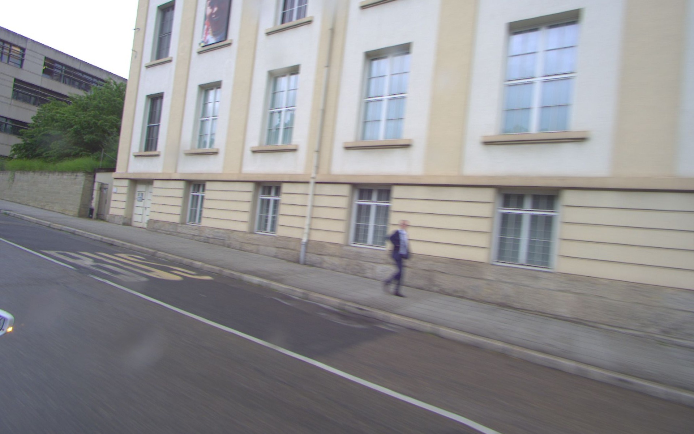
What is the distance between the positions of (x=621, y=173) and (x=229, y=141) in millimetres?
13493

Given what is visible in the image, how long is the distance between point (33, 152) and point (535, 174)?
42.6 m

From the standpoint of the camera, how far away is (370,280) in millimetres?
10720

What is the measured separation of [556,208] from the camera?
9047 millimetres

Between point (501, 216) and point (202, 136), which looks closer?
point (501, 216)

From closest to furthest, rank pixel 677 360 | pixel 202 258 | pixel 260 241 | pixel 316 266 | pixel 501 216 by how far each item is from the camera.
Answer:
pixel 677 360
pixel 501 216
pixel 202 258
pixel 316 266
pixel 260 241

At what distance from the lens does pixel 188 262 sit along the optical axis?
1011cm

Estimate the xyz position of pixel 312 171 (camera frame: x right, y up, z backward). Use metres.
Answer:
(-1.26, 1.88, -12.64)

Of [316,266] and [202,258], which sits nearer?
[202,258]

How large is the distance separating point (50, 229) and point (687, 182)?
21.1 metres

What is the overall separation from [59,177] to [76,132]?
528 centimetres

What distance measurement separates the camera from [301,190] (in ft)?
42.1

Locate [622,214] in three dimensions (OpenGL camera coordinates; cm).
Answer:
(614, 26, -798)

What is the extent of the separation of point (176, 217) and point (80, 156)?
16470 mm

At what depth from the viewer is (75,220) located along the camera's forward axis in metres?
19.1

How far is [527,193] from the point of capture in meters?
9.32

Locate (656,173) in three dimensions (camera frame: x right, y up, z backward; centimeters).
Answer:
(671, 111, -776)

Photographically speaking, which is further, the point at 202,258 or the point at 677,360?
the point at 202,258

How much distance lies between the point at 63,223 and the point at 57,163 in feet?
54.1

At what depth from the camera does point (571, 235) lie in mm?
8433

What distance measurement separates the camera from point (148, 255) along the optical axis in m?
11.1

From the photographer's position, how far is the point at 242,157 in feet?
48.3

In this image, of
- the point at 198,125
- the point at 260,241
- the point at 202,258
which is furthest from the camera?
the point at 198,125
